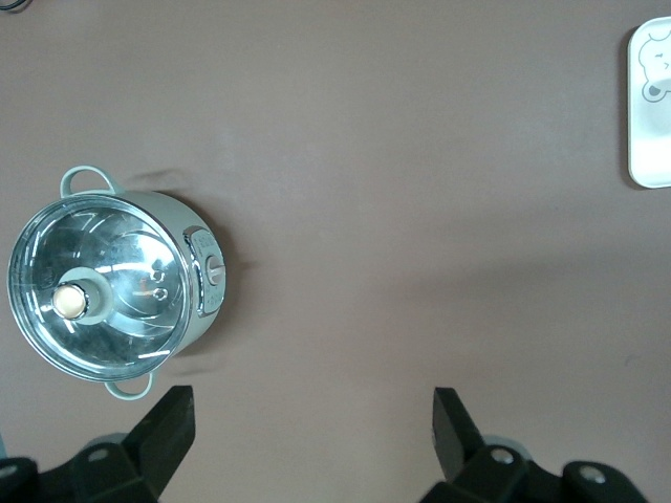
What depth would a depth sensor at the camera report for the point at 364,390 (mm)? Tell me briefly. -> The camera is separated from the point at 364,390 by 644 millimetres.
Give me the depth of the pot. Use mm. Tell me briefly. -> Relative to the camera, the pot sits at a depth of 477 millimetres.
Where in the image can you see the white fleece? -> I can't answer that: there isn't a white fleece in the photo.
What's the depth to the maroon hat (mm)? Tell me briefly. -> I don't see the maroon hat anywhere in the frame.
